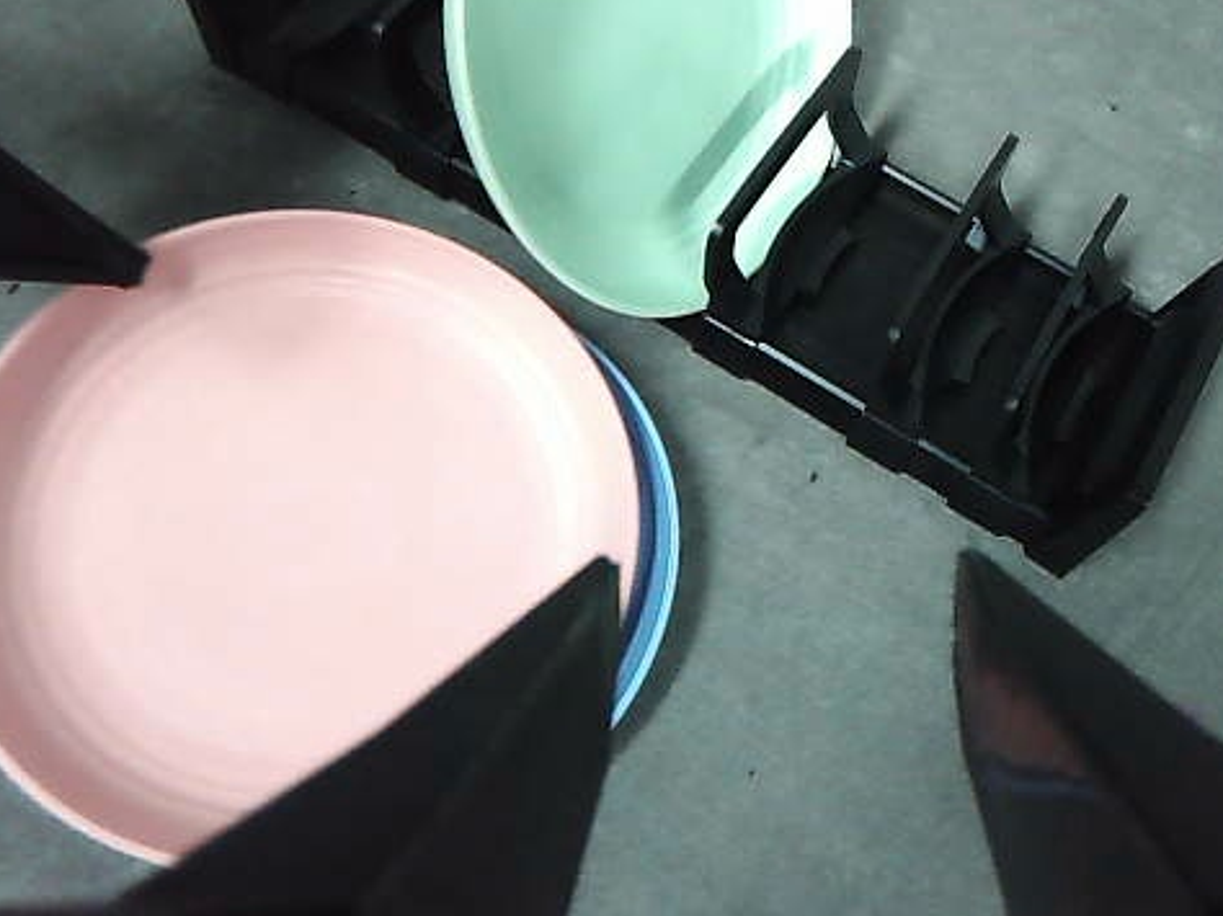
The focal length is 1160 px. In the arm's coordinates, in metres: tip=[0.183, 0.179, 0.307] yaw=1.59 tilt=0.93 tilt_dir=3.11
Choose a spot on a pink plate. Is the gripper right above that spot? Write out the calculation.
Pink plate: pixel (256, 486)
Where the gripper would land: (712, 889)
Gap right in the image: about -0.157 m
Gap up in the image: about 0.114 m
Image right, in the arm's axes = (cos(yaw), sin(yaw)) = (cos(1.59), sin(1.59)) = (-0.019, 1.000)
Image up, in the arm's axes = (-sin(yaw), cos(yaw)) = (-1.000, -0.019)
Move = gap right * image right + gap up * image up = -0.157 * (-0.019, 1.000) + 0.114 * (-1.000, -0.019) = (-0.111, -0.159) m
Goal = tip + move = (0.183, 0.179) + (-0.111, -0.159) = (0.072, 0.020) m
Length of the move = sqrt((-0.111)^2 + (-0.159)^2) = 0.194 m
Lined up (within 0.02 m)? 0.194 >= 0.02, so no
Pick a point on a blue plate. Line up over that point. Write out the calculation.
Blue plate: pixel (656, 543)
Where the gripper would land: (712, 889)
Gap right in the image: about -0.025 m
Gap up in the image: about 0.104 m
Image right, in the arm's axes = (cos(yaw), sin(yaw)) = (cos(1.59), sin(1.59)) = (-0.019, 1.000)
Image up, in the arm's axes = (-sin(yaw), cos(yaw)) = (-1.000, -0.019)
Move = gap right * image right + gap up * image up = -0.025 * (-0.019, 1.000) + 0.104 * (-1.000, -0.019) = (-0.104, -0.027) m
Goal = tip + move = (0.183, 0.179) + (-0.104, -0.027) = (0.079, 0.152) m
Length of the move = sqrt((-0.104)^2 + (-0.027)^2) = 0.107 m
Lined up to begin with (within 0.02 m)? 0.107 >= 0.02, so no
